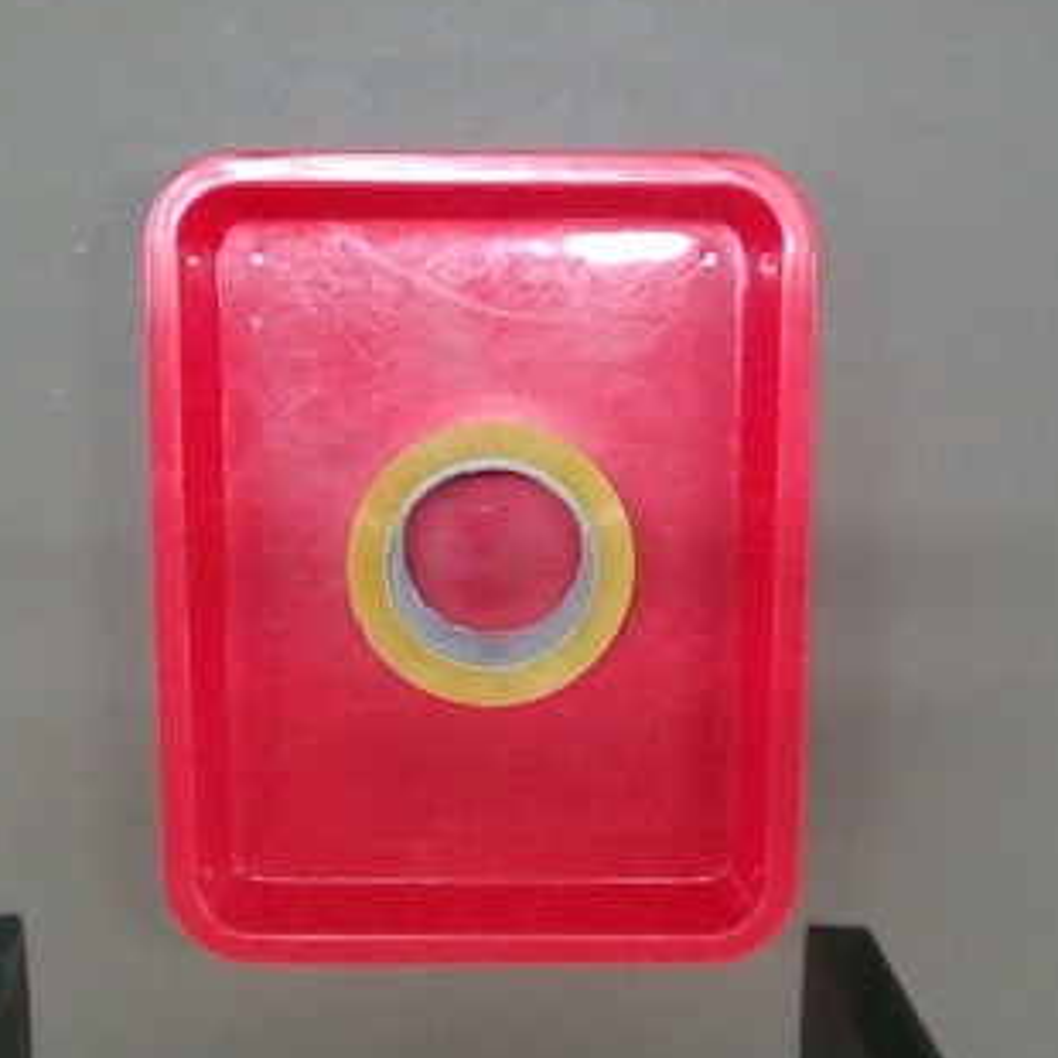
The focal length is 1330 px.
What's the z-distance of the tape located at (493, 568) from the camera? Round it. Approximately 0.56 m.
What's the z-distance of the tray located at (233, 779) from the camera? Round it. Approximately 0.57 m.
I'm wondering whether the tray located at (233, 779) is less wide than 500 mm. yes
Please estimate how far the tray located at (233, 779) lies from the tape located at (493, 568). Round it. Approximately 0.15 m.
